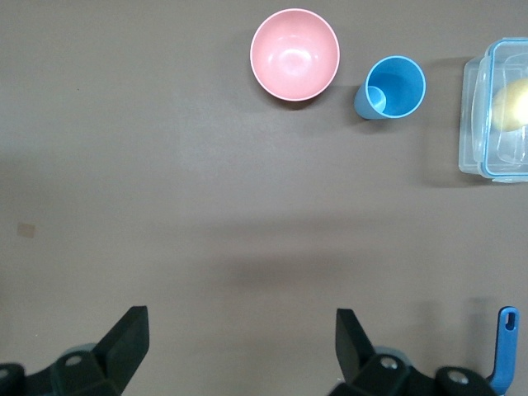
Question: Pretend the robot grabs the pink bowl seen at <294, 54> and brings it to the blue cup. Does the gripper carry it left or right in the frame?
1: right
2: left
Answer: 1

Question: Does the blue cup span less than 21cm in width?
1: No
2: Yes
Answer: 2

